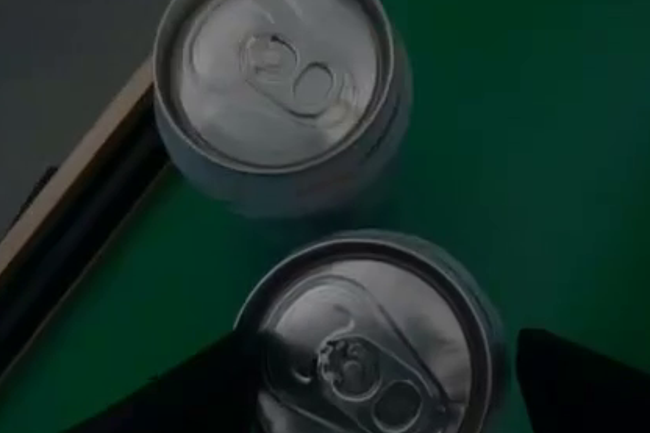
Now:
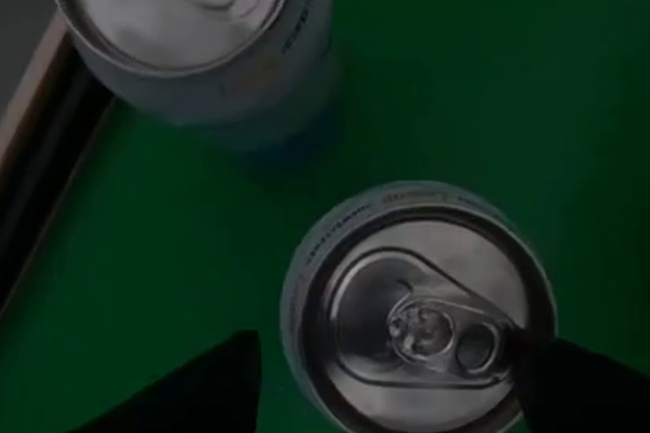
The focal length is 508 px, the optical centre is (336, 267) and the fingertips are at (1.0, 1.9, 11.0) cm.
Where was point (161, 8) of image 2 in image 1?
[250, 108]
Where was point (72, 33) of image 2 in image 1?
[162, 116]
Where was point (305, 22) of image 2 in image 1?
[383, 140]
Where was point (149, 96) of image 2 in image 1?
[222, 185]
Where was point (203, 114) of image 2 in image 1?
[270, 211]
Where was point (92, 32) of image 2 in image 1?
[182, 119]
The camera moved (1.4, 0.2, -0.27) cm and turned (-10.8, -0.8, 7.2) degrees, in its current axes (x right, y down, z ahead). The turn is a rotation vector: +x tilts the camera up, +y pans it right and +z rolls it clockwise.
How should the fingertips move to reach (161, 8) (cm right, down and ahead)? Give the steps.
Match in image 1: (250, 108)
Lens distortion: small
With the camera's turn undone = (250, 108) rotated by (10.8, 0.8, -7.2) degrees = (224, 9)
Parallax in x = 224 - 161 = 63 px
Pixels from centre = 224 - 336 = -112 px
Depth = (focal length * move right - pixels from centre * move ahead) / parallax = (508 * 1.4 - (-112) * (-0.27)) / 63 = (711.2 - 30.24) / 63 = 680.96 / 63 = 10.8 cm
Right of the camera = (x - centre x) * depth / focal length = (161 - 336) * 10.8 / 508 = -3.7 cm
Down from the camera = (y - centre y) * depth / focal length = (8 - 267) * 10.8 / 508 = -5.5 cm
From the fingertips = (right, down, depth) - fingertips = (-3.7, -5.5, 10.8) - (1.0, 1.9, 11.0) = (-4.7, -7.4, -0.2) cm
Between the fingers? no
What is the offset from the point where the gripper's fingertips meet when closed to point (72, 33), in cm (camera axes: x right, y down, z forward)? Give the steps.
Match in image 1: (162, 116)
Lens distortion: small
With the camera's turn undone = (162, 116) rotated by (10.8, 0.8, -7.2) degrees = (132, 31)
Parallax in x = 132 - 72 = 60 px
Pixels from centre = 132 - 336 = -204 px
Depth = (focal length * move right - pixels from centre * move ahead) / parallax = (508 * 1.4 - (-204) * (-0.27)) / 60 = (711.2 - 55.08) / 60 = 656.12 / 60 = 10.9 cm
Right of the camera = (x - centre x) * depth / focal length = (72 - 336) * 10.9 / 508 = -5.7 cm
Down from the camera = (y - centre y) * depth / focal length = (33 - 267) * 10.9 / 508 = -5.0 cm
From the fingertips = (right, down, depth) - fingertips = (-5.7, -5.0, 10.9) - (1.0, 1.9, 11.0) = (-6.7, -6.9, -0.1) cm
Between the fingers? no
